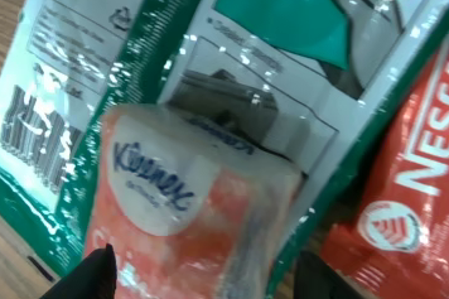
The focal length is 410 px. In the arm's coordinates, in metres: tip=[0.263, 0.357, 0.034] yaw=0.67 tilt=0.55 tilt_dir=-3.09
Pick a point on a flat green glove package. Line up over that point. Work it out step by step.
Flat green glove package: at (182, 19)
Going straight down, the gripper lands at: (211, 261)
Gap right in the image ≈ -0.024 m
Gap up in the image ≈ 0.061 m
Image right, in the arm's axes = (cos(yaw), sin(yaw)) = (cos(0.67), sin(0.67)) = (0.784, 0.621)
Image up, in the arm's axes = (-sin(yaw), cos(yaw)) = (-0.621, 0.784)
Move = gap right × image right + gap up × image up = -0.024 × (0.784, 0.621) + 0.061 × (-0.621, 0.784) = (-0.057, 0.033) m
Target = tip + move = (0.263, 0.357) + (-0.057, 0.033) = (0.206, 0.390) m
Length of the move = √((-0.057)² + 0.033²) = 0.066 m
Already lined up (within 0.02 m)? 0.066 ≥ 0.02, so no
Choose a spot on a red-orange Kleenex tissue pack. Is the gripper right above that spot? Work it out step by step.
Red-orange Kleenex tissue pack: at (182, 234)
Going straight down, the gripper lands at: (211, 261)
Gap right in the image ≈ -0.008 m
Gap up in the image ≈ 0.005 m
Image right, in the arm's axes = (cos(yaw), sin(yaw)) = (cos(0.67), sin(0.67)) = (0.784, 0.621)
Image up, in the arm's axes = (-sin(yaw), cos(yaw)) = (-0.621, 0.784)
Move = gap right × image right + gap up × image up = -0.008 × (0.784, 0.621) + 0.005 × (-0.621, 0.784) = (-0.009, -0.001) m
Target = tip + move = (0.263, 0.357) + (-0.009, -0.001) = (0.254, 0.356) m
Length of the move = √((-0.009)² + (-0.001)²) = 0.009 m
Lined up (within 0.02 m)? 0.009 < 0.02, so yes
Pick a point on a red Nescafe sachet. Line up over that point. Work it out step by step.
Red Nescafe sachet: at (435, 170)
Going straight down, the gripper lands at: (211, 261)
Gap right in the image ≈ 0.046 m
Gap up in the image ≈ 0.023 m
Image right, in the arm's axes = (cos(yaw), sin(yaw)) = (cos(0.67), sin(0.67)) = (0.784, 0.621)
Image up, in the arm's axes = (-sin(yaw), cos(yaw)) = (-0.621, 0.784)
Move = gap right × image right + gap up × image up = 0.046 × (0.784, 0.621) + 0.023 × (-0.621, 0.784) = (0.022, 0.047) m
Target = tip + move = (0.263, 0.357) + (0.022, 0.047) = (0.285, 0.404) m
Length of the move = √(0.022² + 0.047²) = 0.052 m
Already lined up (within 0.02 m)? 0.052 ≥ 0.02, so no
